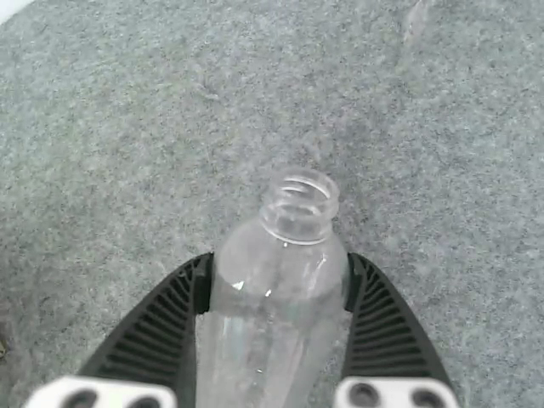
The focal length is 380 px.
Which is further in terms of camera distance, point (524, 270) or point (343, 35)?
point (343, 35)

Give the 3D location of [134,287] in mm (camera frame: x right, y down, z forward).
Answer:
(-99, 57, 263)

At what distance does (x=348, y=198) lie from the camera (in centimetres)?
26.5

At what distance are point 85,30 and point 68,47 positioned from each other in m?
0.023

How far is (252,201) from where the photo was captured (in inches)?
10.82

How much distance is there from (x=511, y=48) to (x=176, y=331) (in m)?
0.317

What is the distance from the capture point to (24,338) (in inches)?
10.27

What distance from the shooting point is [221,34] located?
33.9 cm

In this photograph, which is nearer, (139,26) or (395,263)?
(395,263)

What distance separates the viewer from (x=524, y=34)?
29.3cm

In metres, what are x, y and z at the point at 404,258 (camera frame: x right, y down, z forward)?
(0.079, 0.034, 0.244)

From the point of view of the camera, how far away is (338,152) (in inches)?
10.99

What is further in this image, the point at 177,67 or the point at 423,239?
the point at 177,67

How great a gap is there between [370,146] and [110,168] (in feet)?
0.660

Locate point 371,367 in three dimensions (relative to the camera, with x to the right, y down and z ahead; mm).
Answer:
(21, 38, 89)

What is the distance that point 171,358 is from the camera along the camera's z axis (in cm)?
8.9

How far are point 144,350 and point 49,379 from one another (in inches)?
8.42

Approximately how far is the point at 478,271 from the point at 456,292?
0.064 ft

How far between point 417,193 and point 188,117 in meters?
0.186

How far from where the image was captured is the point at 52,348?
0.256 m

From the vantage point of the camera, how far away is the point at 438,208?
253 mm
